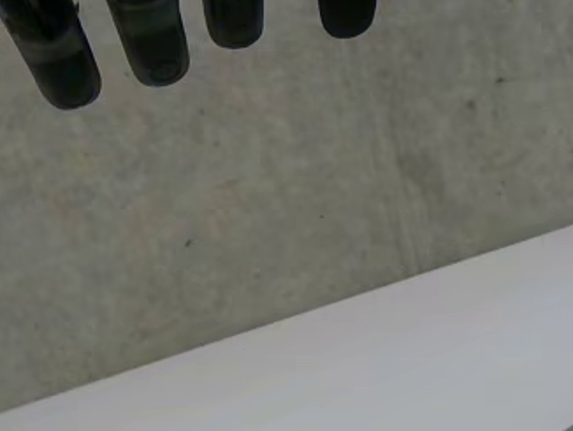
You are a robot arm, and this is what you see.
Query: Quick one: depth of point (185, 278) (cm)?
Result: approx. 67.7 cm
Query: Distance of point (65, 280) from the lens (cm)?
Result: approx. 66.2 cm
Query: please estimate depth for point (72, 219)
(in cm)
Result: approx. 65.8 cm
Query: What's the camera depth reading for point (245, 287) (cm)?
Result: approx. 68.6 cm
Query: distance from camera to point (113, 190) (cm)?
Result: approx. 66.0 cm
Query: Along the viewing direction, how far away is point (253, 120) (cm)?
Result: approx. 67.0 cm
